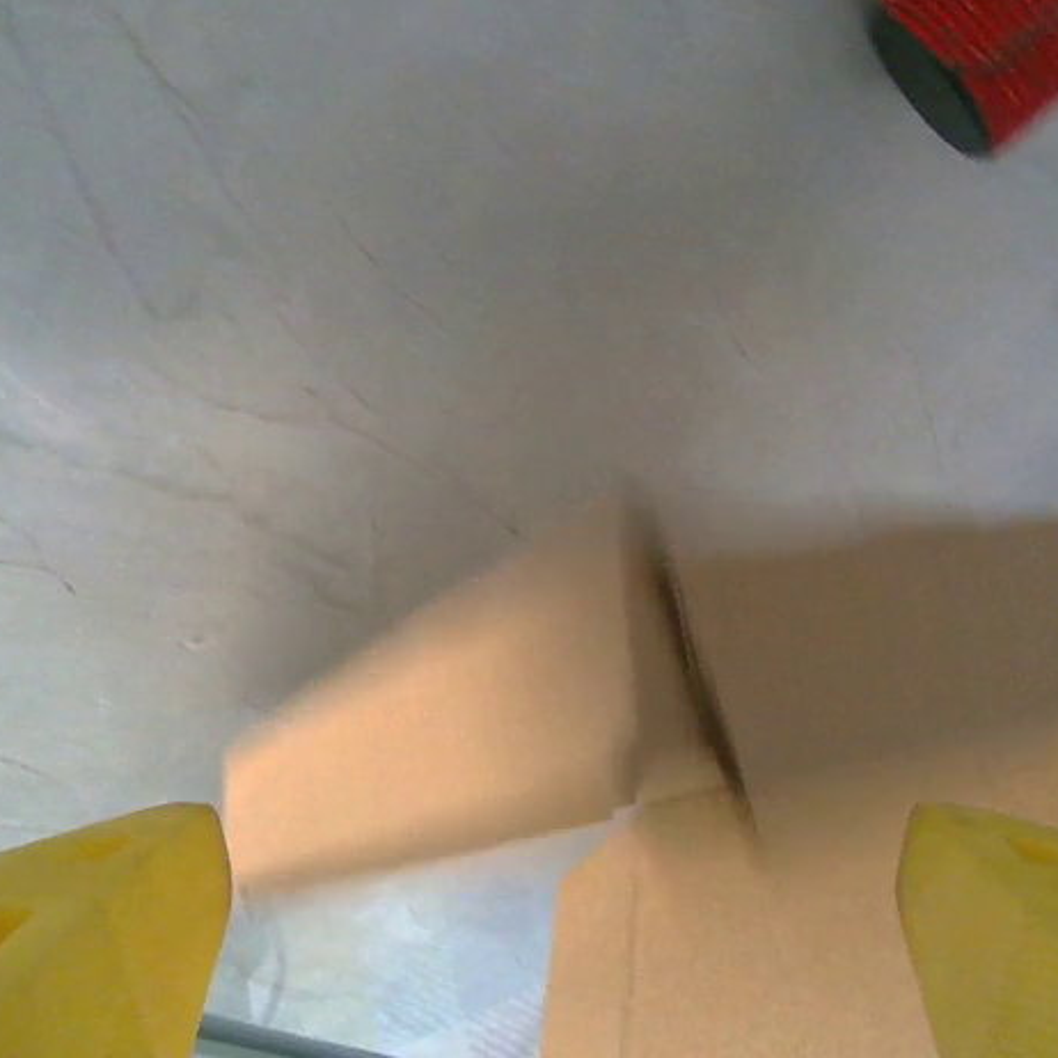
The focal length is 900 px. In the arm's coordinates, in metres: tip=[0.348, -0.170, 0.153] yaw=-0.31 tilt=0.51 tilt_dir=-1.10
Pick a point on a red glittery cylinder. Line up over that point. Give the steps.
Red glittery cylinder: pixel (1015, 28)
Going straight down, the gripper lands at: (314, 240)
Error right in the picture ~ 0.121 m
Error up in the picture ~ 0.038 m
Picture right, in the arm's axes = (cos(yaw), sin(yaw)) = (cos(-0.31), sin(-0.31)) = (0.952, -0.305)
Picture up, in the arm's axes = (-sin(yaw), cos(yaw)) = (0.305, 0.952)
Move = error right * picture right + error up * picture up = 0.121 * (0.952, -0.305) + 0.038 * (0.305, 0.952) = (0.127, -0.001) m
New position = tip + move = (0.348, -0.170) + (0.127, -0.001) = (0.475, -0.171) m
Length of the move = sqrt(0.127**2 + (-0.001)**2) = 0.127 m
Lined up before moving (within 0.02 m)? 0.127 >= 0.02, so no
